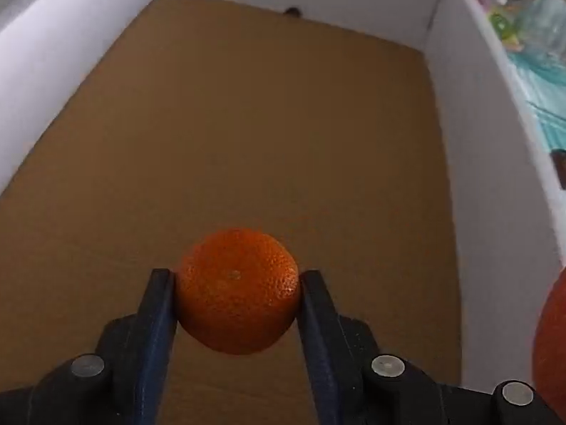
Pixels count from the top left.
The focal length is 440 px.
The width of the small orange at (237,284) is 3.1 cm.
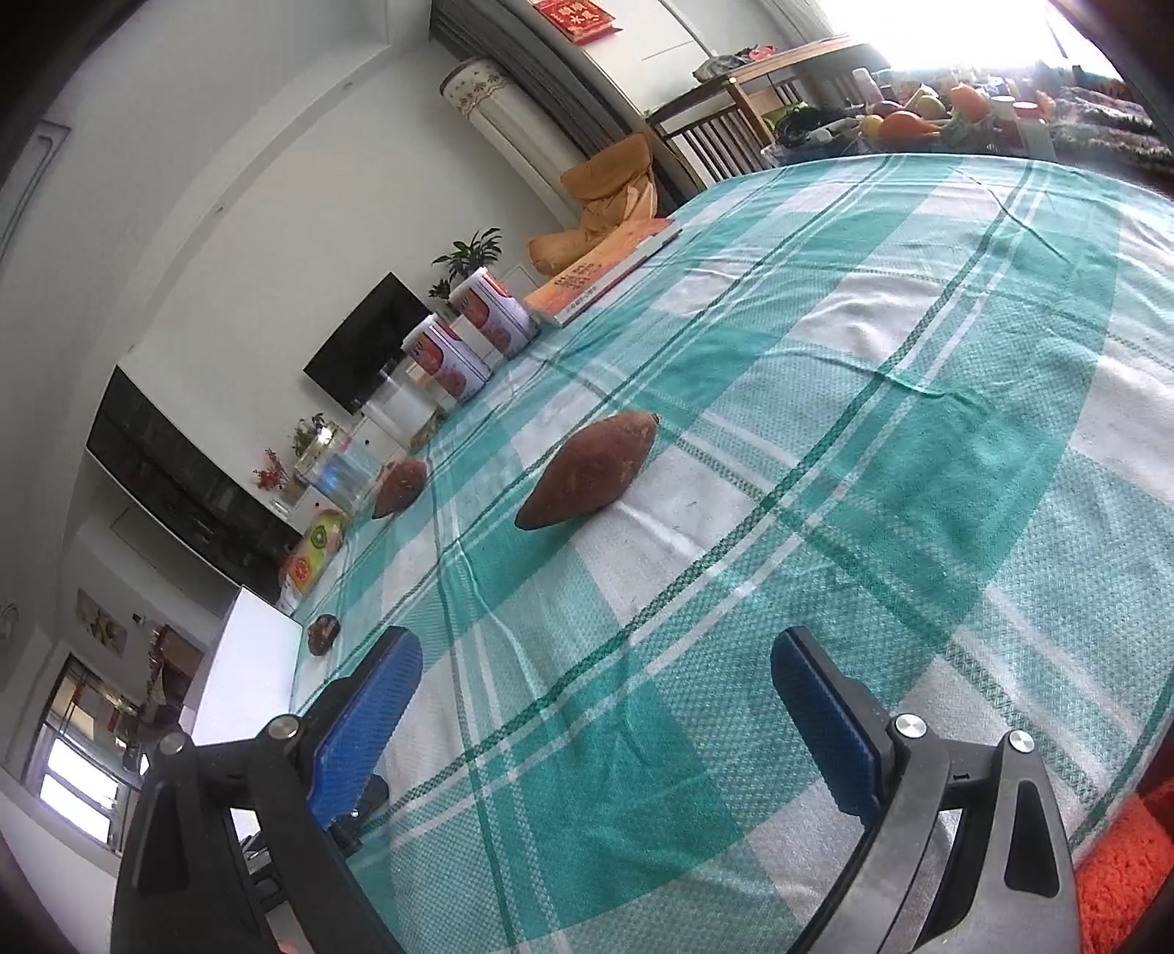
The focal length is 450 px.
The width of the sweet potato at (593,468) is 4.0 cm.
